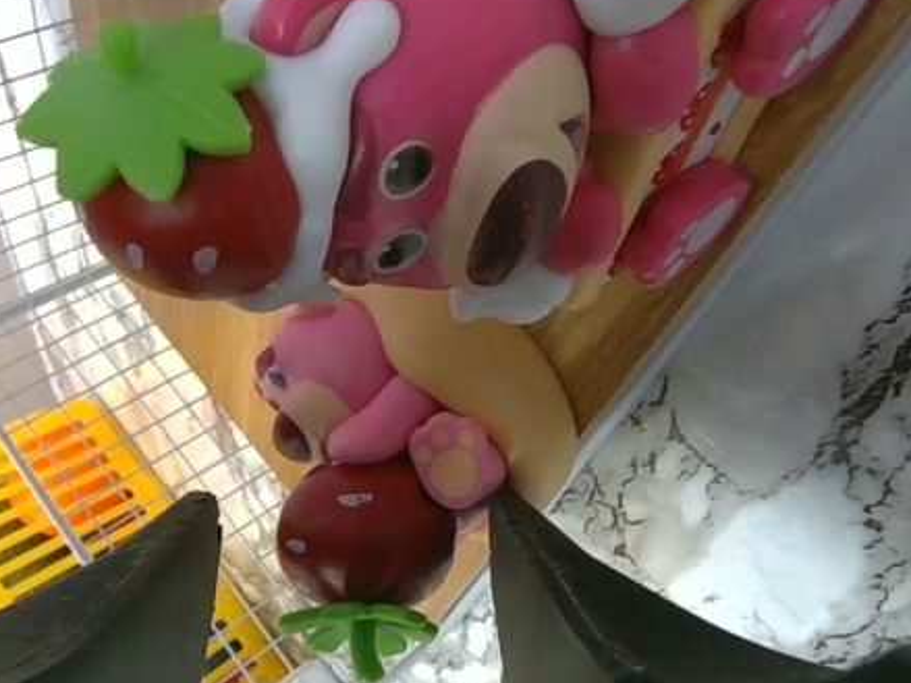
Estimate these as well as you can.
Find the distance between the pink bear toy seen at column 447, row 131 and the camera.
6.9 cm.

